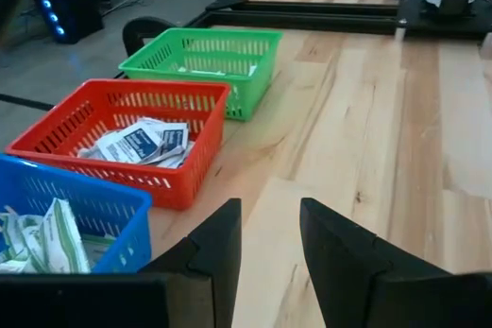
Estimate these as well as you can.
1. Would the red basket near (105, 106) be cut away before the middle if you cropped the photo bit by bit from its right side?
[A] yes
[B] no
B
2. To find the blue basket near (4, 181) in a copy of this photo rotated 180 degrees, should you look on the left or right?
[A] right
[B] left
A
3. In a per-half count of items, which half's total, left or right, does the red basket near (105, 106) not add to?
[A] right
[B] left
A
